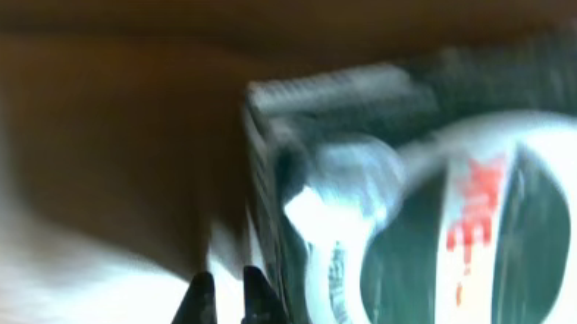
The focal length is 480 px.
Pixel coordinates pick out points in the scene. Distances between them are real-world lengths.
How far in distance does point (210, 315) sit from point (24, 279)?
4.4 centimetres

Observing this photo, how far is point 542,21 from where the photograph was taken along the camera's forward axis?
96 mm

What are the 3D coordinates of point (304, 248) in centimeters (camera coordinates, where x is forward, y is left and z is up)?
(8.1, -0.2, -1.4)

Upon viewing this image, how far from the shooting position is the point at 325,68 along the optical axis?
0.295ft

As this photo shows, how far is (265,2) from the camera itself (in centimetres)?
8.2

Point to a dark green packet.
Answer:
[472,245]

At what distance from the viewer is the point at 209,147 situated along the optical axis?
9.1 centimetres

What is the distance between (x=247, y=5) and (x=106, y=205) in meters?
0.05

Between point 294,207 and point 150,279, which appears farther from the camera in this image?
point 150,279

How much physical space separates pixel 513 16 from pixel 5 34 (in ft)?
0.30

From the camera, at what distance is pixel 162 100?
0.09 m

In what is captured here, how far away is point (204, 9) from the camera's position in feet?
0.26

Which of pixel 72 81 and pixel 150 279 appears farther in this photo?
pixel 150 279

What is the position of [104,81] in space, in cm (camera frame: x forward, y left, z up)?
(8.1, 3.3, 1.4)

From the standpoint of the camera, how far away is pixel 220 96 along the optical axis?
0.09m

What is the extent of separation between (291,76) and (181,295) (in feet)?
0.17

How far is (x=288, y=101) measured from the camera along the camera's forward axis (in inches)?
3.43
